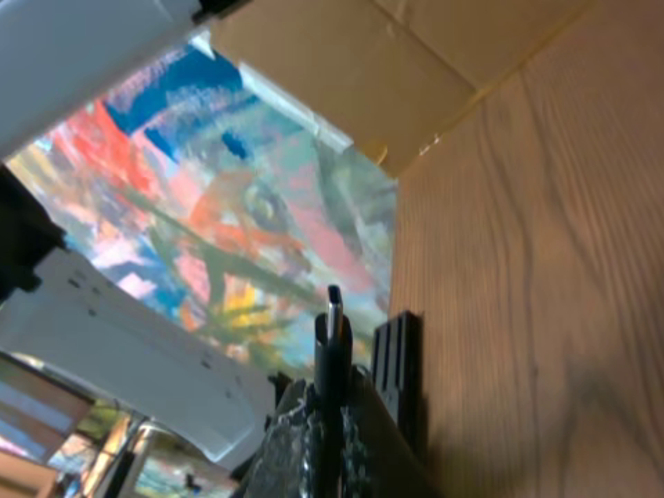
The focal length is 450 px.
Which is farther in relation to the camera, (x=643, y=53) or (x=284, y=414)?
(x=643, y=53)

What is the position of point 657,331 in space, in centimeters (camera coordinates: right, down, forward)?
(21.8, 5.5, 30.6)

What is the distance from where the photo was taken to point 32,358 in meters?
0.261

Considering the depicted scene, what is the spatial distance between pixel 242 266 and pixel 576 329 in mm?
855

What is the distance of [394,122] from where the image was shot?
0.766 m

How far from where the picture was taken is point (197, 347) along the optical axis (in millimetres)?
326

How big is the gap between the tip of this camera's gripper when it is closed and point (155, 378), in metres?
0.239

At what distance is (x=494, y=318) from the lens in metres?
0.439

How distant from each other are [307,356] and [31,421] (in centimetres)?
113.1

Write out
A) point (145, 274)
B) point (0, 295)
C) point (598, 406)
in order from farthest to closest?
point (145, 274) > point (598, 406) > point (0, 295)

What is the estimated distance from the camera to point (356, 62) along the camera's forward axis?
708mm

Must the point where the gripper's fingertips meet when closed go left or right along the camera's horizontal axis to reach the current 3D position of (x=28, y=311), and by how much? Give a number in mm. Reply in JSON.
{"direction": "left", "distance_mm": 176}

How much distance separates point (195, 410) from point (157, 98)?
68.0 cm

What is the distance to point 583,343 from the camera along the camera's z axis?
0.346m

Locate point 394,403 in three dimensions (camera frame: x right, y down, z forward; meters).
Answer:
(0.064, 0.157, 0.460)

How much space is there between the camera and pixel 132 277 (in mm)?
1219

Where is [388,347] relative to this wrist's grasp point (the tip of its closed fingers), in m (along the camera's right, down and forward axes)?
(0.069, 0.082, 0.437)

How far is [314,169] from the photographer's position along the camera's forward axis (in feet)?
2.858

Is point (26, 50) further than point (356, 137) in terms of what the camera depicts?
No

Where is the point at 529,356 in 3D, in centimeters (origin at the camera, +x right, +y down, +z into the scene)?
(16.6, 9.0, 38.2)

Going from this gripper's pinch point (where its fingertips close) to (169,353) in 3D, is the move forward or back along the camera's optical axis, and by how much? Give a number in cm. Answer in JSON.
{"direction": "forward", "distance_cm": 21.1}

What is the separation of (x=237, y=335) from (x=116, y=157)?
24.67 inches

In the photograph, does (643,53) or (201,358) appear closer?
(201,358)

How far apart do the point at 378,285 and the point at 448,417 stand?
653 millimetres

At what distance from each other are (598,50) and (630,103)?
0.404 ft

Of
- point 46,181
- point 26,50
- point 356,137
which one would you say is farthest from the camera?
point 46,181

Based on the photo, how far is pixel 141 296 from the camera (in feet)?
4.185
